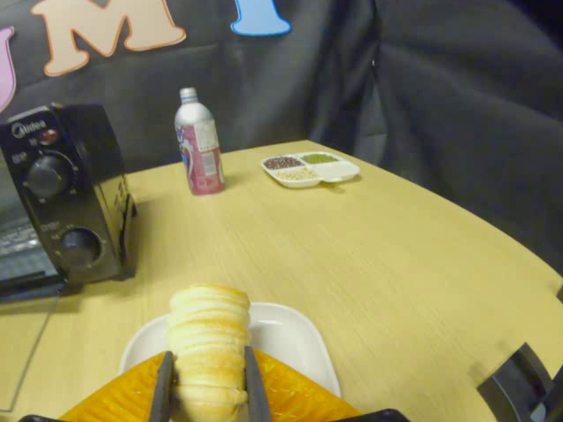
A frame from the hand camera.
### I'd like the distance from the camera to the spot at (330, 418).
2.8 in from the camera.

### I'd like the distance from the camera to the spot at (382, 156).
34.3 in from the camera.

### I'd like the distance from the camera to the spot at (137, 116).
23.4 in from the camera.

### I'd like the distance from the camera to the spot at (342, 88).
30.0 in from the camera.

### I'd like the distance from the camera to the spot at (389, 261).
11.6 in from the camera.

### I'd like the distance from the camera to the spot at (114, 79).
20.7 in from the camera.

